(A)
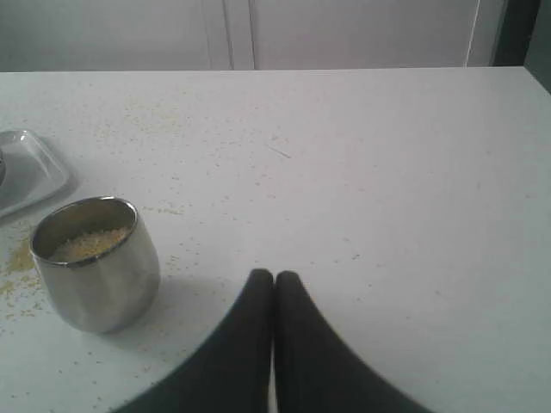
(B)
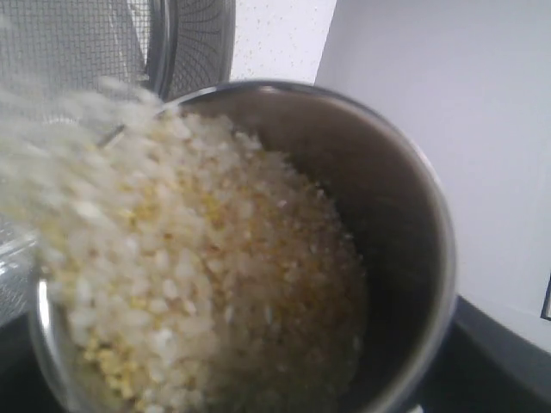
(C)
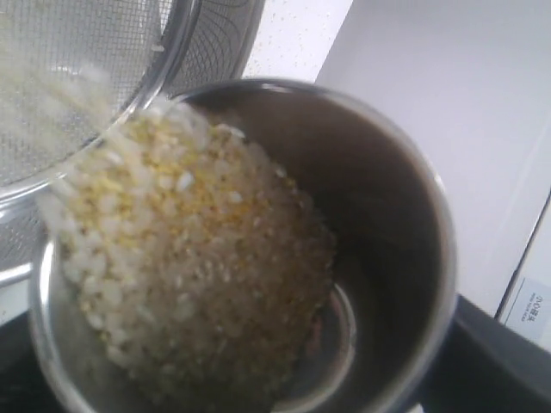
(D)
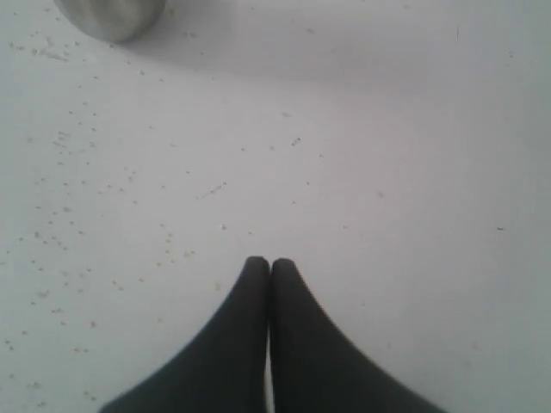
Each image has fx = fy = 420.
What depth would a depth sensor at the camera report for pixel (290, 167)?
~11.2 inches
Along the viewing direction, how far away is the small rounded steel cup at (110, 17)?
~10.9 inches
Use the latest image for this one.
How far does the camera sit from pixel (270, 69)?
~12.4 inches
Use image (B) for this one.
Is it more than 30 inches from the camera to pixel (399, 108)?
yes
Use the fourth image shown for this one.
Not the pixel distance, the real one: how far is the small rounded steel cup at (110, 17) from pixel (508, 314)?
~12.0 inches
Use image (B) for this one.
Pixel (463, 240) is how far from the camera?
~33.3 inches
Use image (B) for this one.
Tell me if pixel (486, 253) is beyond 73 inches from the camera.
no
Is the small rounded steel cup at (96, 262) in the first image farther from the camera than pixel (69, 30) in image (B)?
yes
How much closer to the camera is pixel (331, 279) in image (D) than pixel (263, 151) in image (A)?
9.7 inches
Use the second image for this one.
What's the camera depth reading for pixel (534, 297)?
~31.1 inches
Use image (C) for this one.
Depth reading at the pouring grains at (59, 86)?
~7.7 inches
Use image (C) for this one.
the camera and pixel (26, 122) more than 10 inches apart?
no
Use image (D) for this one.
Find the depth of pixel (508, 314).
~9.9 inches
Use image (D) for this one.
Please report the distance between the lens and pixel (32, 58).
~12.2 inches
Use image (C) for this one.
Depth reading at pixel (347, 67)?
~39.5 inches
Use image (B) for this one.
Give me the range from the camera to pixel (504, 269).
~32.1 inches
